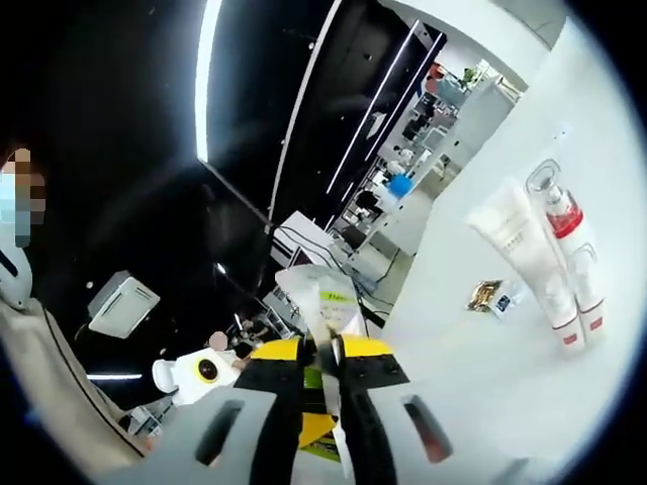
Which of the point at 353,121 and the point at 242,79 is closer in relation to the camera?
the point at 242,79

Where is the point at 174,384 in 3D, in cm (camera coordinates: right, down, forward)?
(-14.3, 13.9, 13.2)

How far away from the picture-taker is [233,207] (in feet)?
1.913

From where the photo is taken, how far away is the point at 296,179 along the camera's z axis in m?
4.051

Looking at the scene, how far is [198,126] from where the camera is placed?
1.447 metres

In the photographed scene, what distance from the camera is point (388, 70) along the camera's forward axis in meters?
3.195

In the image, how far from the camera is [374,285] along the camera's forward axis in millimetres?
3606

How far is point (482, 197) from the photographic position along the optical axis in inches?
20.08

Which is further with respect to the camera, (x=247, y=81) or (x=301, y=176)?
(x=301, y=176)

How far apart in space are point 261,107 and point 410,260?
9.592 ft

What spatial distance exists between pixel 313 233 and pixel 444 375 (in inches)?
165.76

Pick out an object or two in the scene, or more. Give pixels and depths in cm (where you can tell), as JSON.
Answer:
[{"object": "packet", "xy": [324, 295]}, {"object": "red collar", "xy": [568, 224]}, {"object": "wrapper", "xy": [486, 293], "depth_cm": 28.3}, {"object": "white tube", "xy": [514, 237]}]

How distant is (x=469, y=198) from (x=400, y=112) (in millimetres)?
5219

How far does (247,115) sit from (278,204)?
2252 mm

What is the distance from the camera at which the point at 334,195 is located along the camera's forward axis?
18.441 feet

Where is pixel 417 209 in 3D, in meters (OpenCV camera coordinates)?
(1.199, -0.402, 2.488)

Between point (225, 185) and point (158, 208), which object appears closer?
point (225, 185)

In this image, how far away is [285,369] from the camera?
0.247 feet
